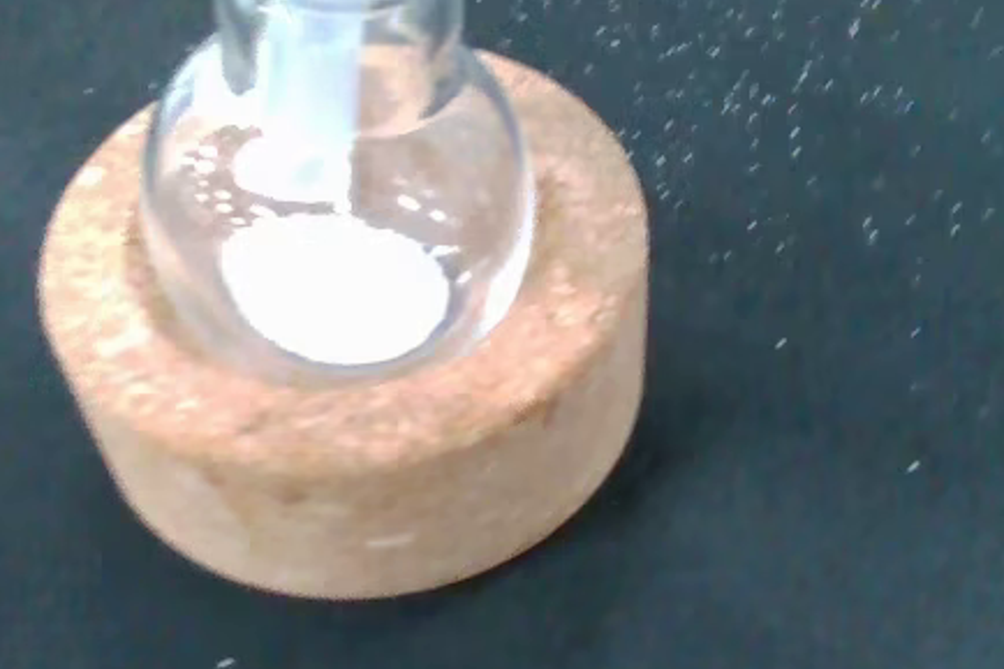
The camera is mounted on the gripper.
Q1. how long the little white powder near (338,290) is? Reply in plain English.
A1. A ruler laid along the little white powder near (338,290) would read about 0.026 meters.

